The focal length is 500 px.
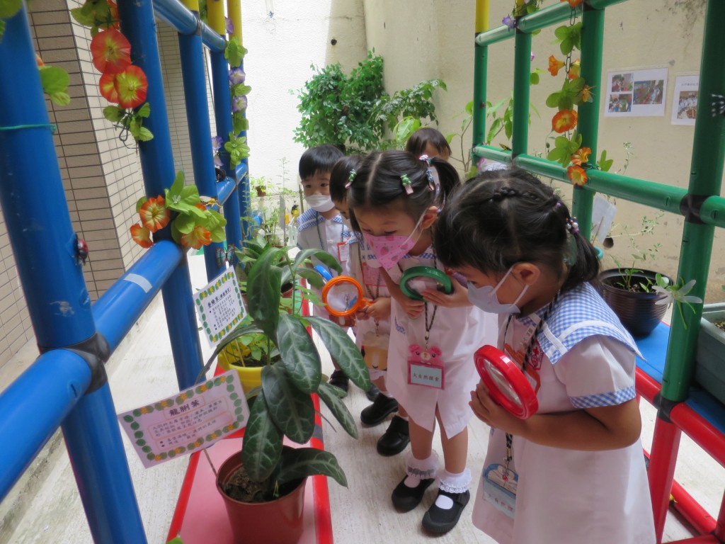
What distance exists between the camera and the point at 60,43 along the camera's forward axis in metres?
2.22

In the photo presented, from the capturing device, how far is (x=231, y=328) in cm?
133

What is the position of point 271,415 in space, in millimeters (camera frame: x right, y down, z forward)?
(-195, 307, 1075)

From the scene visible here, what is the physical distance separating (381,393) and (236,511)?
43.0 inches

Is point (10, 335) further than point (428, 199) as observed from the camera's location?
Yes

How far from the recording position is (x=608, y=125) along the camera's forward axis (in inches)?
123

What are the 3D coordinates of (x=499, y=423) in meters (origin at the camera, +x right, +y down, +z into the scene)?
(0.26, 0.29, 0.95)

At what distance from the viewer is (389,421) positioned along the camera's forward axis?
6.99ft

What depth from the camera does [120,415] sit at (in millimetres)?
880

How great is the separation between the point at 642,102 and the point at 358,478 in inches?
103

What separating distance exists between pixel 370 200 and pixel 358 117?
514 centimetres

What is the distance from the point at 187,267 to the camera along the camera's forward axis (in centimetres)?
133

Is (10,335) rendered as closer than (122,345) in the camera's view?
Yes

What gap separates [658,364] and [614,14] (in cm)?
252

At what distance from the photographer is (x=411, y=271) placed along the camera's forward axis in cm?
133

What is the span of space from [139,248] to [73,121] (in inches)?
31.3

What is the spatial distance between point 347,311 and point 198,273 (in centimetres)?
273

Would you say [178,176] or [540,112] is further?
[540,112]

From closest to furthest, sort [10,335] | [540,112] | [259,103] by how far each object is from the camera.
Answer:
[10,335]
[540,112]
[259,103]

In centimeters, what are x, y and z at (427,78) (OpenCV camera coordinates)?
(62, -183, 476)

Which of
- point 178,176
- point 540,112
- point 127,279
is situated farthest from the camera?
point 540,112

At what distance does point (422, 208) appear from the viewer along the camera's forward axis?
4.61ft

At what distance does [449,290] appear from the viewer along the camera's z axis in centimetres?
136
